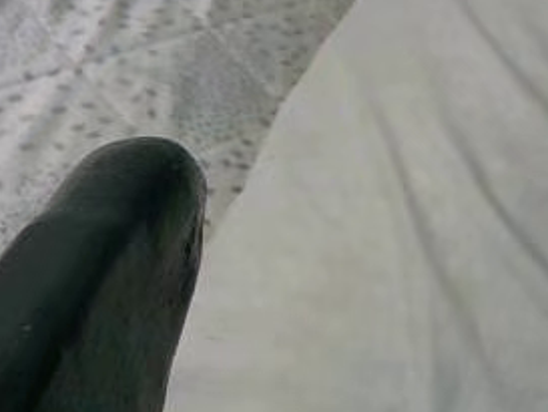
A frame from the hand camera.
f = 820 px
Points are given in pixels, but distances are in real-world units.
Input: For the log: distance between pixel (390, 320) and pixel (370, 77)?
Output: 13.9 centimetres
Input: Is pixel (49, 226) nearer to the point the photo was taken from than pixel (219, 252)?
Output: yes
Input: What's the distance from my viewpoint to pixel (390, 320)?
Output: 32.2 centimetres
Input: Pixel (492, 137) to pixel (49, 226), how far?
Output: 30.5 centimetres
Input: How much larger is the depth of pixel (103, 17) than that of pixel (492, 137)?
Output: 23.8 centimetres
